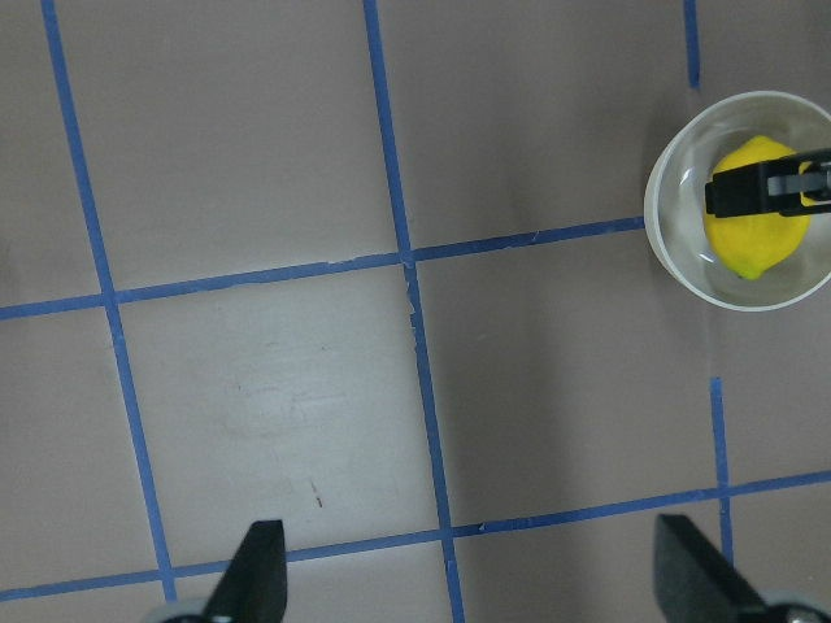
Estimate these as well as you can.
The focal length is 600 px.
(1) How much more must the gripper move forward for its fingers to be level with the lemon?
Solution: 28.0 cm
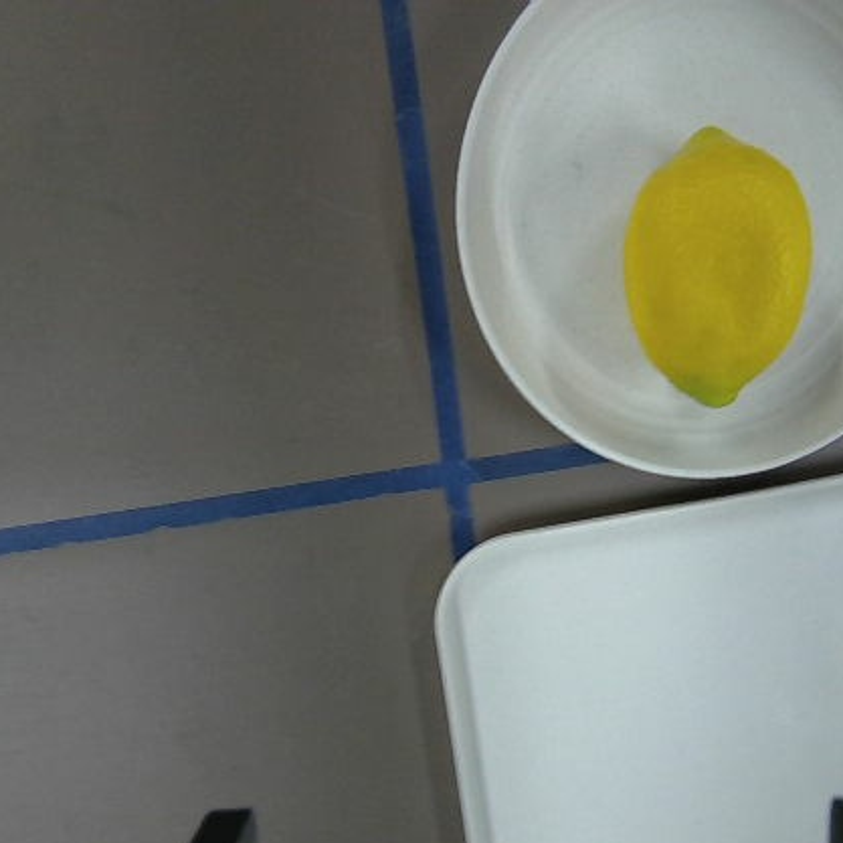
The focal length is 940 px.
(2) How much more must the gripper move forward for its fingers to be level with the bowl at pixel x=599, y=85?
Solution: 20.5 cm
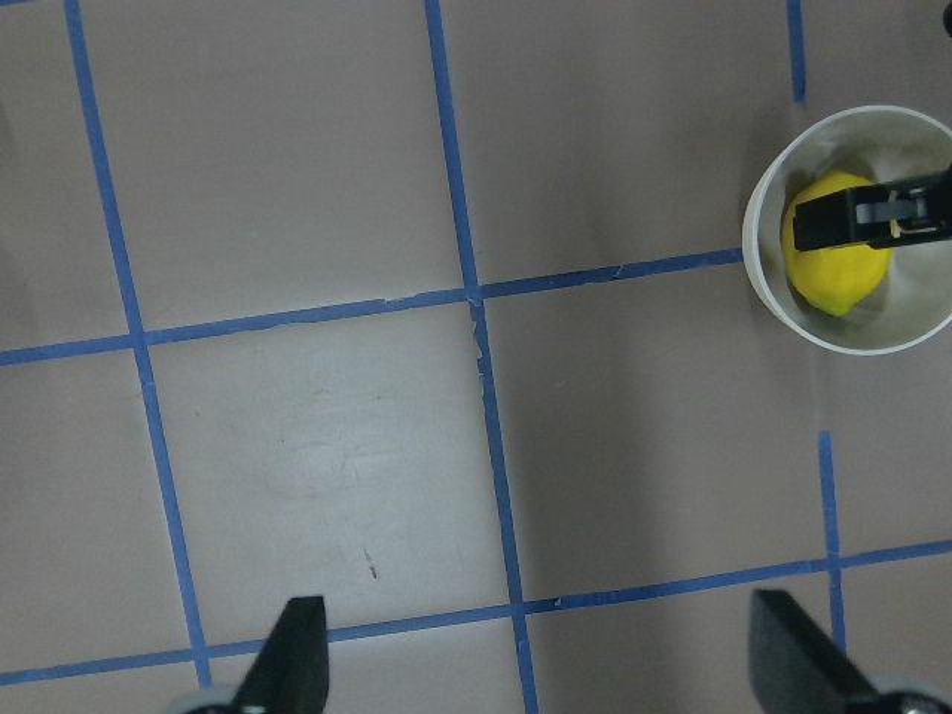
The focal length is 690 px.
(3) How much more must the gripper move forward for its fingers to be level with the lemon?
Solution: 29.1 cm
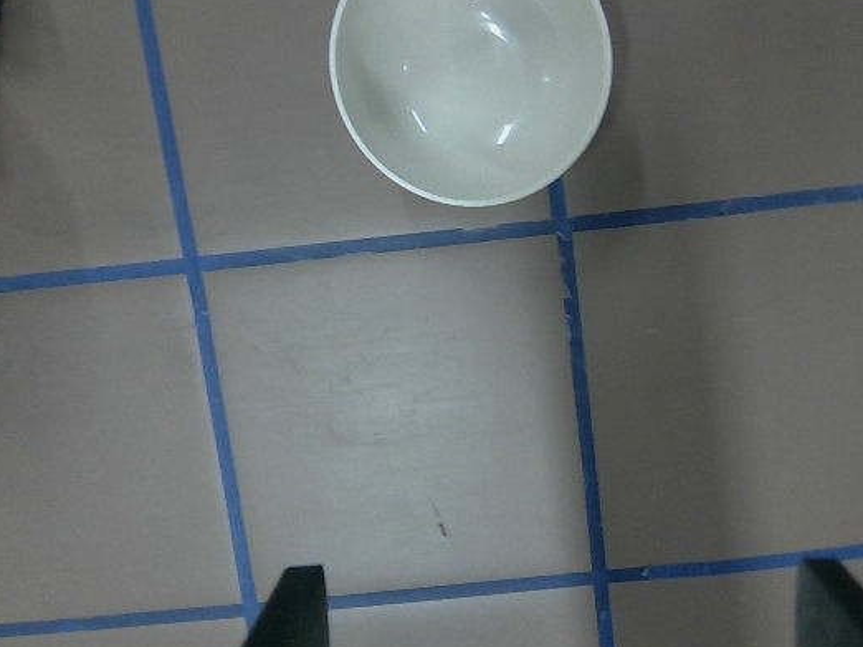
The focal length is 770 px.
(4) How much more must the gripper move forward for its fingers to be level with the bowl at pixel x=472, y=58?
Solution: 33.9 cm
